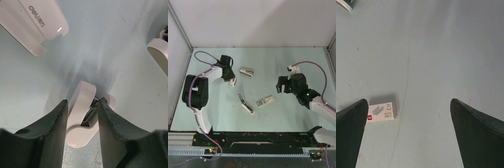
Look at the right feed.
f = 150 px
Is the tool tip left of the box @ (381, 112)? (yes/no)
no

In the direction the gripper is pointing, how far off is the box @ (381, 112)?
5.2 cm

